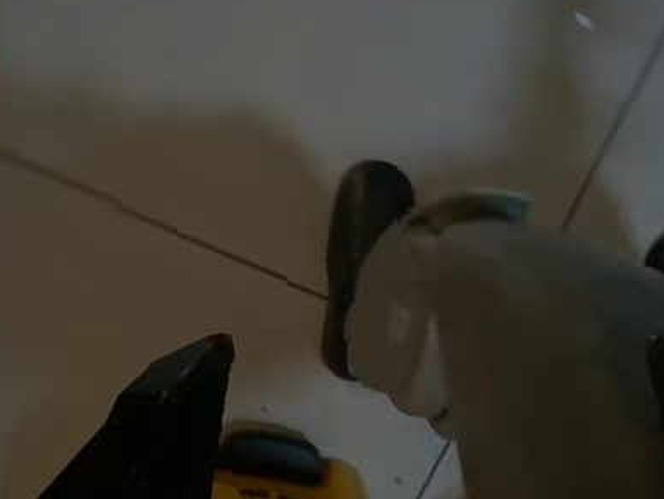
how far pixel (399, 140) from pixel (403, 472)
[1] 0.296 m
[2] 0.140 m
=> 1
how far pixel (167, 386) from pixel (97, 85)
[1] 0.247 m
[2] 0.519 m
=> 2
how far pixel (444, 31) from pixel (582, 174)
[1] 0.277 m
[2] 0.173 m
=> 2
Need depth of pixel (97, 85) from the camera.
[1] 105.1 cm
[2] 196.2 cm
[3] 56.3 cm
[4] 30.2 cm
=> 3
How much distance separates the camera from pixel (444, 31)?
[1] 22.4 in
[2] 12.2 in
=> 1
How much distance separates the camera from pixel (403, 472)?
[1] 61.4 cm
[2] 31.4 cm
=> 1
